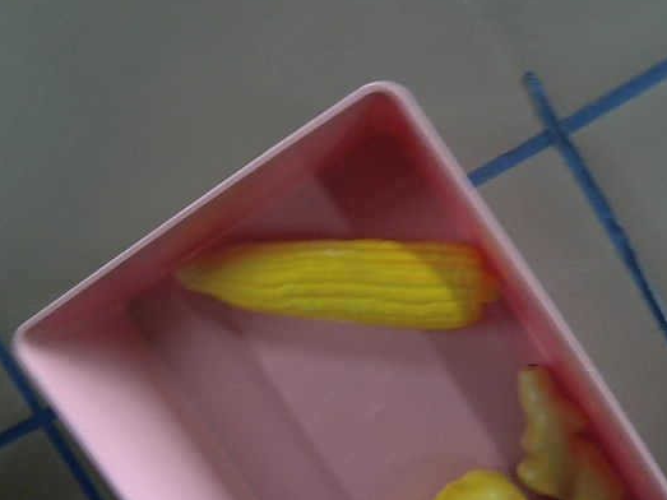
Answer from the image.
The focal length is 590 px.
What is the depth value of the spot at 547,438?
The picture puts the spot at 547,438 at a depth of 14.2in.
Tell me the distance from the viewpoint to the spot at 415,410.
Seen from the camera, the spot at 415,410 lies at a depth of 15.0in.
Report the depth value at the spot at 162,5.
The spot at 162,5 lies at roughly 14.7in from the camera.
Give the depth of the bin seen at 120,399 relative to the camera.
The distance between the camera and the bin seen at 120,399 comes out to 14.4in.
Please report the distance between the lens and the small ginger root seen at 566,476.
The small ginger root seen at 566,476 has a depth from the camera of 14.3in.
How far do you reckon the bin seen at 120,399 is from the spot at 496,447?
From the bin seen at 120,399 to the spot at 496,447 it is 9.4in.
